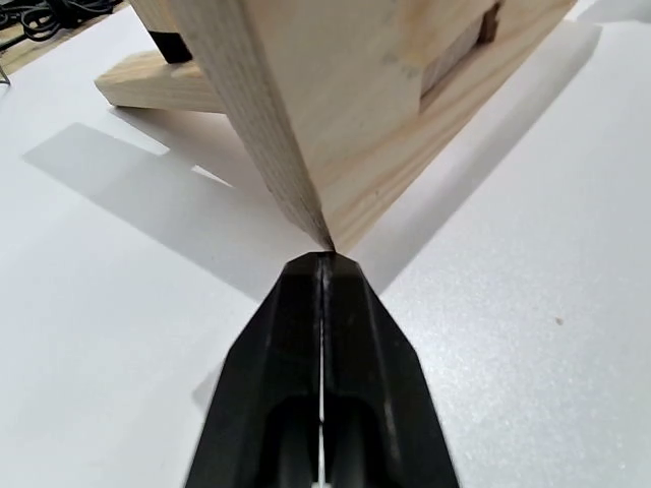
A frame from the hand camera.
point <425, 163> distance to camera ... 13.4 centimetres.
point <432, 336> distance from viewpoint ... 11.1 centimetres.
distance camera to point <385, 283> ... 12.6 centimetres.
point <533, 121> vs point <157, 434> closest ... Point <157, 434>.
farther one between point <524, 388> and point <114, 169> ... Point <114, 169>.
